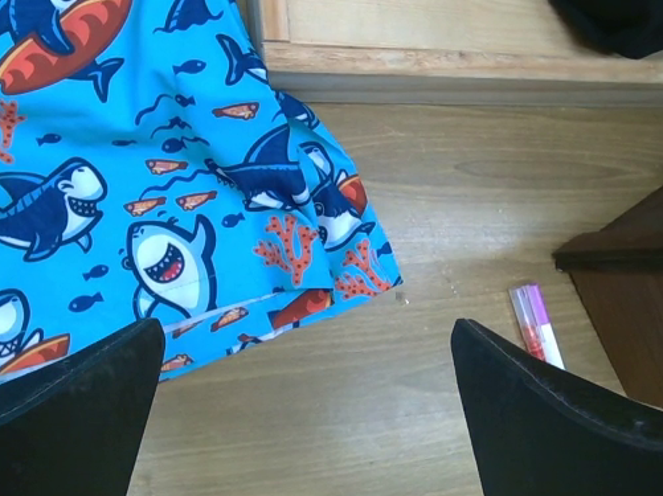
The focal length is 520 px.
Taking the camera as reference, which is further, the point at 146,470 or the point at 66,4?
the point at 146,470

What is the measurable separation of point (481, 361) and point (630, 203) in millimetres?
366

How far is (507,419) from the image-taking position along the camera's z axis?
0.105 meters

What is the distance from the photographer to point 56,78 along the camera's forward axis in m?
0.269

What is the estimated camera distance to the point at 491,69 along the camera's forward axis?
12.94 inches

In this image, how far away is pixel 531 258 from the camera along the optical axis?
0.388m

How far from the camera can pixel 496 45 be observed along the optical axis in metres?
0.389

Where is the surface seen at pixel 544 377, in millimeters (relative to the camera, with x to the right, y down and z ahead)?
(40, 25, 97)

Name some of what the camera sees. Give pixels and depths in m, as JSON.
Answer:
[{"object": "shark-print cloth", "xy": [73, 140], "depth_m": 0.294}]

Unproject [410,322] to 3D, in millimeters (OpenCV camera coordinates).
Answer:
(55, 51, 356)

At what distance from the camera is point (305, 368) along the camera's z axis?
0.332 meters

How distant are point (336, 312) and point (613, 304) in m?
0.203

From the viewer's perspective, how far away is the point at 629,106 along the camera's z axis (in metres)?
0.421

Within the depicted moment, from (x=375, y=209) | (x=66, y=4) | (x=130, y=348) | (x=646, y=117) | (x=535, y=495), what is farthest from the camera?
(x=646, y=117)

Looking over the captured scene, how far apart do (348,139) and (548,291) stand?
190mm

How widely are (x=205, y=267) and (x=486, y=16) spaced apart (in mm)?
275

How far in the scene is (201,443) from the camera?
1.019 feet

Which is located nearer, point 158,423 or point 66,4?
point 66,4
